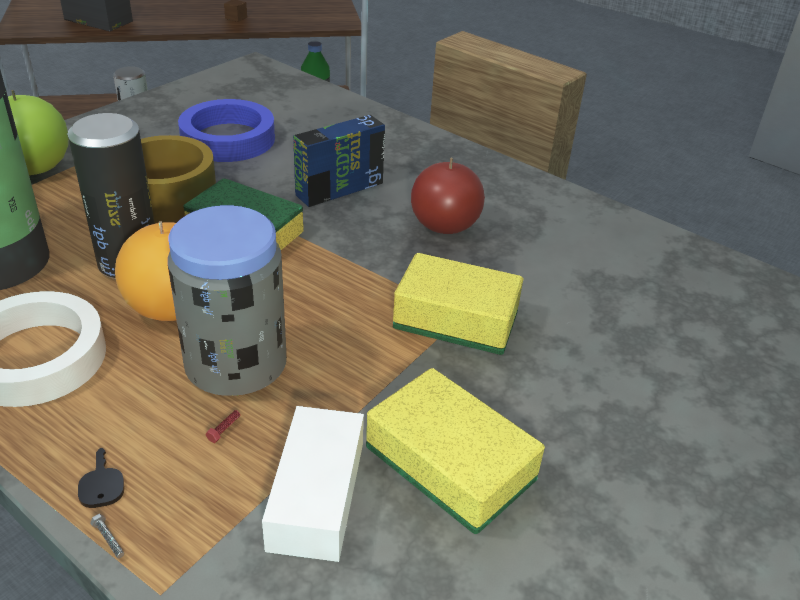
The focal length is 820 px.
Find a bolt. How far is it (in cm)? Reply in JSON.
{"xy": [221, 427], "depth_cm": 56.7}
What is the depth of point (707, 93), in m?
2.705
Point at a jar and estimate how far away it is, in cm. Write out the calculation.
Pixel: (228, 299)
Endpoints: (215, 206), (245, 393)
Size in the image = √((245 - 215)² + (393 - 206)²) = 189 px
Actual size ≈ 13.6 cm
Depth = focal length · actual size / size in the image = 820 · 13.6 / 189 = 59.0 cm
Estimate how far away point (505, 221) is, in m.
0.804
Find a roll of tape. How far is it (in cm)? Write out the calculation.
Pixel: (230, 115)
Endpoints: (179, 130), (274, 130)
Size in the image = 274 - 179 = 95 px
Actual size ≈ 10.0 cm
Depth = focal length · actual size / size in the image = 820 · 10.0 / 95 = 86.3 cm
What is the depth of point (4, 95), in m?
0.623
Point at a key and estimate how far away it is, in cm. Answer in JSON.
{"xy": [101, 484], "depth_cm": 52.8}
